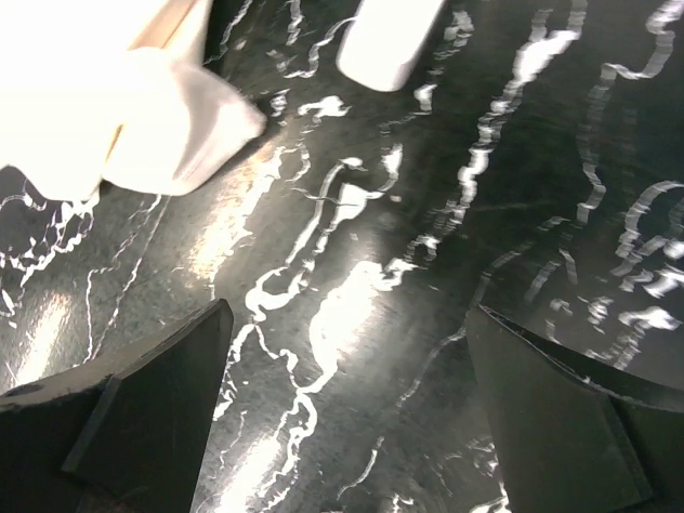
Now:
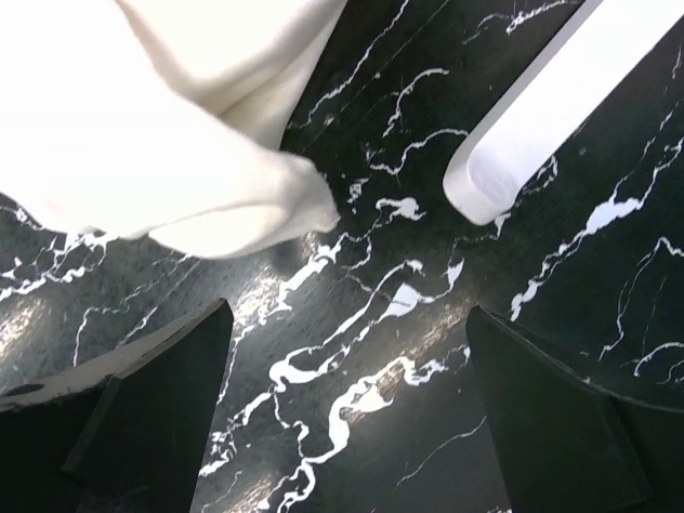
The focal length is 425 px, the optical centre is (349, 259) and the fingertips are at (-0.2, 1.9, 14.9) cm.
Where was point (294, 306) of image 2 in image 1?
[254, 231]
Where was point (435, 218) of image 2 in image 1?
[360, 109]
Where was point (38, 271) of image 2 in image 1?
[48, 246]
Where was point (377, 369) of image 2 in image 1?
[344, 280]
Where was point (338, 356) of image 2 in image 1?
[304, 273]
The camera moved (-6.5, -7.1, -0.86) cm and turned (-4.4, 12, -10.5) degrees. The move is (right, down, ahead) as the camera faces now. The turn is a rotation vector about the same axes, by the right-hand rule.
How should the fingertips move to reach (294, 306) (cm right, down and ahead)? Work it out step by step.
Same point in image 1: (254, 231)
Lens distortion: small
Corrected for the turn = (254, 231) rotated by (4.4, -12, 10.5) degrees = (164, 168)
Parallax in y = 168 − 306 = -138 px
Pixels from centre = 168 − 259 = -91 px
Depth = (focal length × move down − pixels from centre × move ahead) ÷ parallax = (425 × (-7.1) − (-91) × (-0.86)) ÷ (-138) = (-3017.5 − 78.26) ÷ (-138) = -3095.76 ÷ (-138) = 22.4 cm
Right of the camera = (x − centre x) × depth ÷ focal length = (294 − 349) × 22.4 ÷ 425 = -2.9 cm
Down from the camera = (y − centre y) × depth ÷ focal length = (306 − 259) × 22.4 ÷ 425 = 2.5 cm
From the fingertips = (right, down, depth) − fingertips = (-2.9, 2.5, 22.4) − (-0.2, 1.9, 14.9) = (-2.7, 0.6, 7.5) cm
Is that point where the fingertips would close? no
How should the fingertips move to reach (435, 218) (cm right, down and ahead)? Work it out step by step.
Same point in image 1: (360, 109)
Lens distortion: small
Corrected for the turn = (360, 109) rotated by (4.4, -12, 10.5) degrees = (301, 66)
Parallax in y = 66 − 218 = -152 px
Pixels from centre = 66 − 259 = -193 px
Depth = (focal length × move down − pixels from centre × move ahead) ÷ parallax = (425 × (-7.1) − (-193) × (-0.86)) ÷ (-152) = (-3017.5 − 165.98) ÷ (-152) = -3183.48 ÷ (-152) = 20.9 cm
Right of the camera = (x − centre x) × depth ÷ focal length = (435 − 349) × 20.9 ÷ 425 = 4.2 cm
Down from the camera = (y − centre y) × depth ÷ focal length = (218 − 259) × 20.9 ÷ 425 = -2.0 cm
From the fingertips = (right, down, depth) − fingertips = (4.2, -2.0, 20.9) − (-0.2, 1.9, 14.9) = (4.4, -3.9, 6.0) cm
Is that point where the fingertips would close? no
